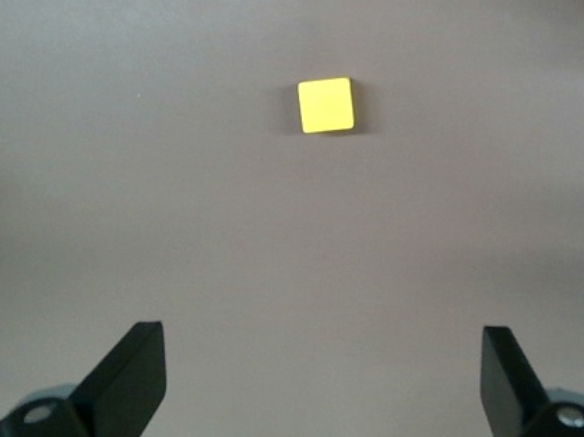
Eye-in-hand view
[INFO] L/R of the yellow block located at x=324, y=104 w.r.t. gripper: left
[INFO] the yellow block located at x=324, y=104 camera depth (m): 0.523
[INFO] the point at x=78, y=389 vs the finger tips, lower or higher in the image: lower
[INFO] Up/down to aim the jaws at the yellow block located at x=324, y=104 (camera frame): up
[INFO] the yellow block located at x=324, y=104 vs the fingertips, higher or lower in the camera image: higher
